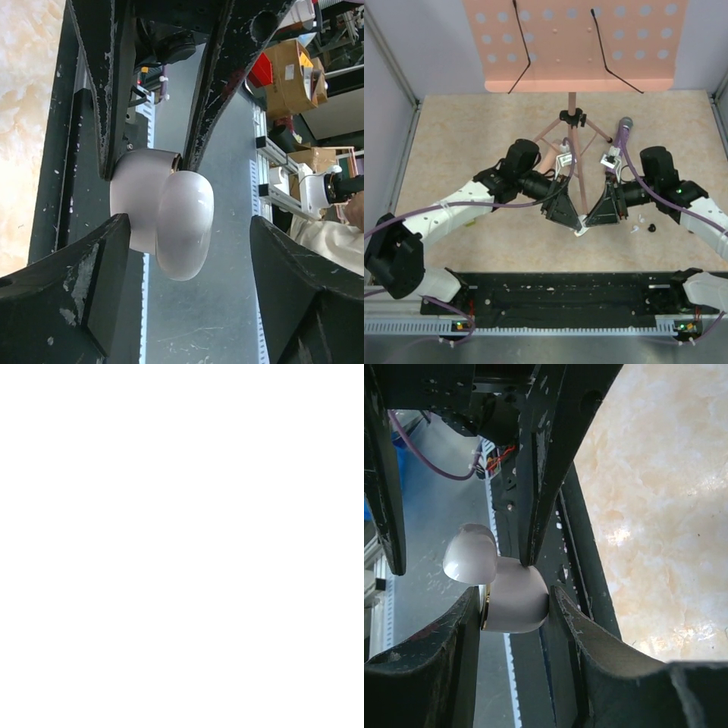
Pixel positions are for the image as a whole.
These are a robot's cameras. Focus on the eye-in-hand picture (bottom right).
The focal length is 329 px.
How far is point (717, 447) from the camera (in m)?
0.30
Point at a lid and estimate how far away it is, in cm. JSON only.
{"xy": [470, 554], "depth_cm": 13.1}
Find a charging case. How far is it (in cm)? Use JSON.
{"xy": [518, 598], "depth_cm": 13.7}
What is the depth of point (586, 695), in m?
0.07
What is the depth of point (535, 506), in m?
0.14
